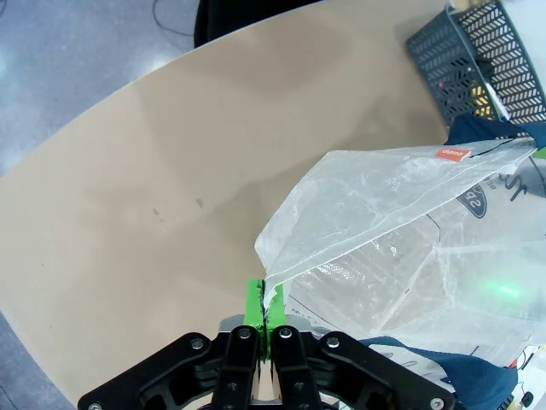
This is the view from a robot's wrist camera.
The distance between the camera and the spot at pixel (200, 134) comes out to 391 mm.
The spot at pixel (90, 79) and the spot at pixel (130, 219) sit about 1029 mm from each other.
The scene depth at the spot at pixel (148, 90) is 371 mm.
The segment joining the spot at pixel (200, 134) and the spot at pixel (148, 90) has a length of 96 mm.
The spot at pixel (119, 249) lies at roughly 371 mm from the camera.
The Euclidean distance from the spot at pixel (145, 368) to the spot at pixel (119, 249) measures 327 mm.
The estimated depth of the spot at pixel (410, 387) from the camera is 72 mm.
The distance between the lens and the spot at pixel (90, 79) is 1049 mm.
